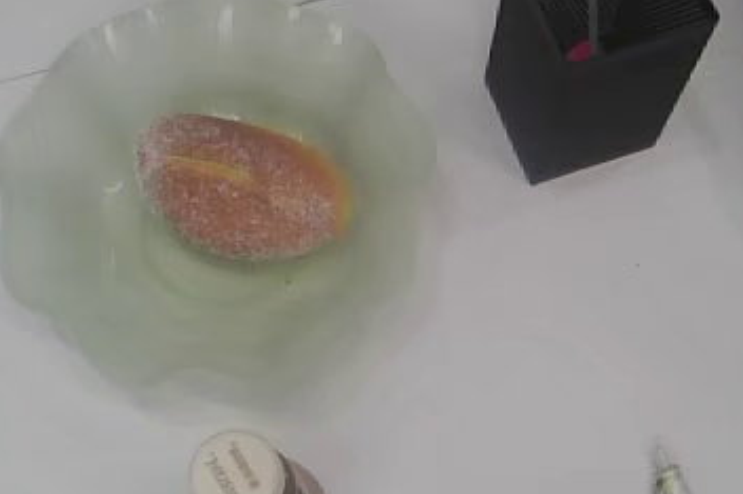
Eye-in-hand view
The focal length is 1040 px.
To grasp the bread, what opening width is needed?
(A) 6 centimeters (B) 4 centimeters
(A)
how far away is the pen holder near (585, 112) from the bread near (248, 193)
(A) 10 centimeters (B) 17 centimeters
(B)
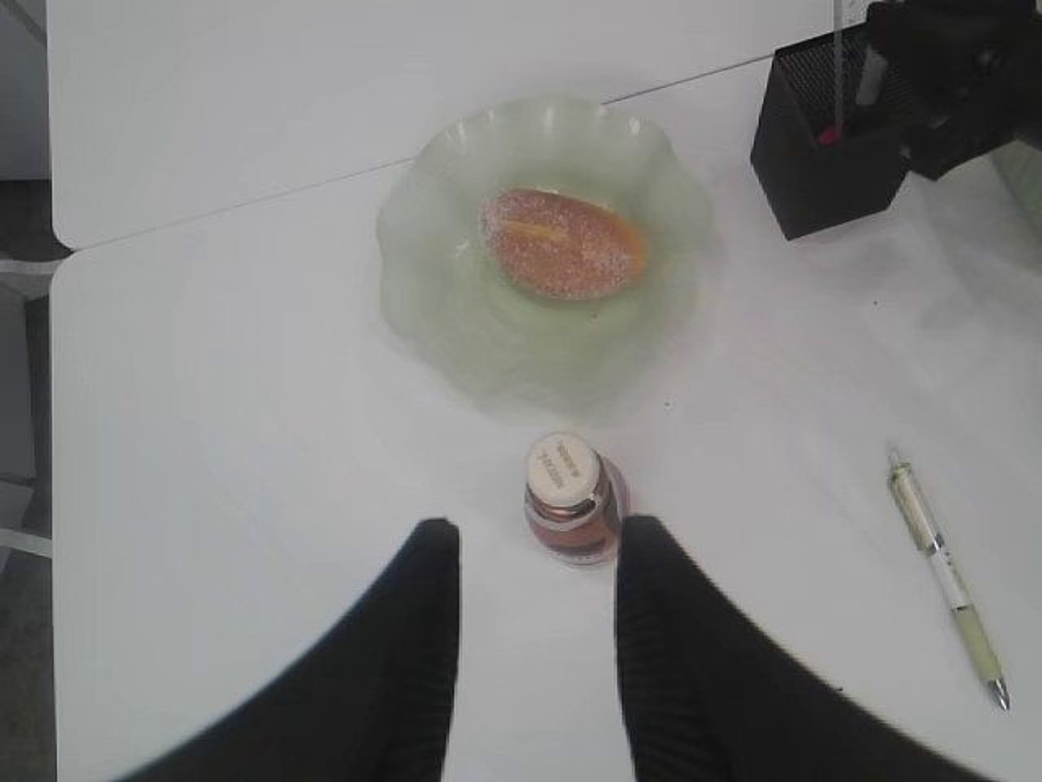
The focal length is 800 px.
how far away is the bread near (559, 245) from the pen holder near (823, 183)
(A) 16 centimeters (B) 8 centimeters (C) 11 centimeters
(A)
